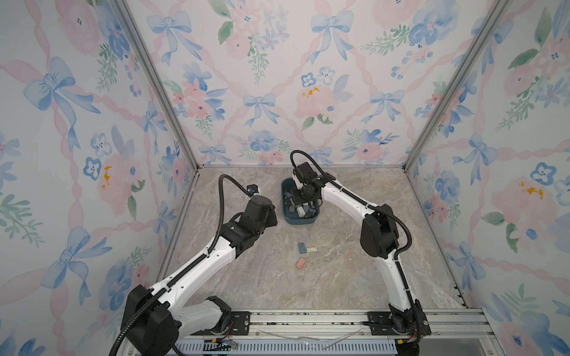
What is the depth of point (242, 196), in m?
1.097
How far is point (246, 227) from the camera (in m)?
0.599
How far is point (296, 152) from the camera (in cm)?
79.6
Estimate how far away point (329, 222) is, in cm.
101.1
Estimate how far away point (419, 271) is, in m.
0.872
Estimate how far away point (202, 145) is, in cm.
115.2
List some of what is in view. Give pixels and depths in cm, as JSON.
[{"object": "white eraser", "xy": [300, 212], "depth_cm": 101.7}, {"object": "pink eraser", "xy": [300, 263], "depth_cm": 88.1}]
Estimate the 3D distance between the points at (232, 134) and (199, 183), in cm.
31.3
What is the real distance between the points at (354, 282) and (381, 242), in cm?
32.8
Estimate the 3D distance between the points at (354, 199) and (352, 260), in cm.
37.3
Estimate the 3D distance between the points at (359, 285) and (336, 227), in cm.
25.2
